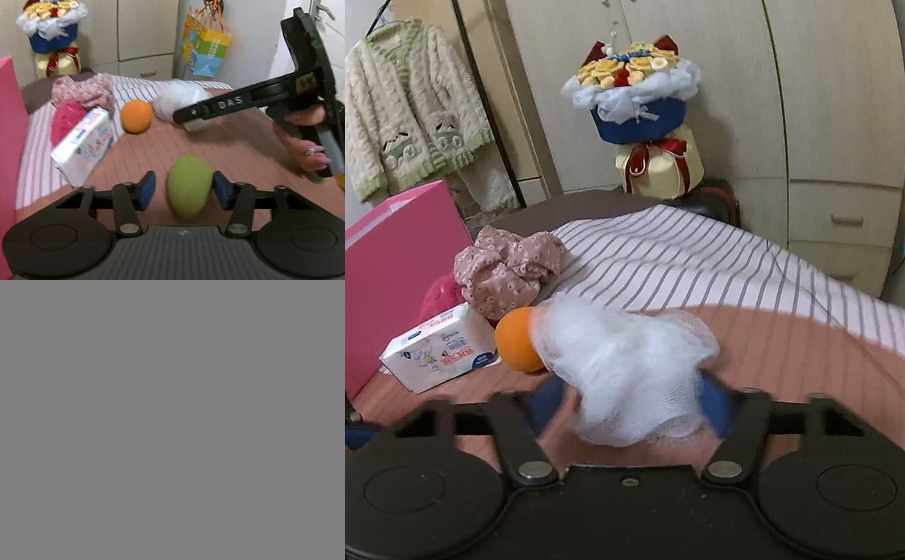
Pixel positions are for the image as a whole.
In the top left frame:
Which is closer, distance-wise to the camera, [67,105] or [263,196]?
[263,196]

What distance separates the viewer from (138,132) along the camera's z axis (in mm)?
230

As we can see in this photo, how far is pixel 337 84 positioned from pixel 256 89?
117.0 cm

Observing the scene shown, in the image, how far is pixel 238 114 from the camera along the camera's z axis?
0.292 meters

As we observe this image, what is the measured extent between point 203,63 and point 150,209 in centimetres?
63.8

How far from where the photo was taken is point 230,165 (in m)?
0.204

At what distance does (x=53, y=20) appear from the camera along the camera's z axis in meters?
0.397

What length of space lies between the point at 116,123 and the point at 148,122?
47 mm

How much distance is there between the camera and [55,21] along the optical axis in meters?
0.402

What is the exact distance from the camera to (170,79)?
1.140 m

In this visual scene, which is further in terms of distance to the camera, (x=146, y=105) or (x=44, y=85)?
(x=44, y=85)

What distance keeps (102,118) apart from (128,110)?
0.039 metres

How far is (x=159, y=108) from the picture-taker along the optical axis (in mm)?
225

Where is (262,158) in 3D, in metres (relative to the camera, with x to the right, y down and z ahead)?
(0.115, 0.024, 0.218)

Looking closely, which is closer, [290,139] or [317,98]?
[317,98]

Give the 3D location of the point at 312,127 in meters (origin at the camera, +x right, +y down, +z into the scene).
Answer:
(0.137, -0.011, 0.144)

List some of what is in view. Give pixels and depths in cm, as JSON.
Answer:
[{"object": "brown bedcover", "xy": [243, 157], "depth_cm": 21.5}, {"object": "green sponge", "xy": [190, 185], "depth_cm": 14.0}]

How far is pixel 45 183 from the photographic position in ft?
0.525
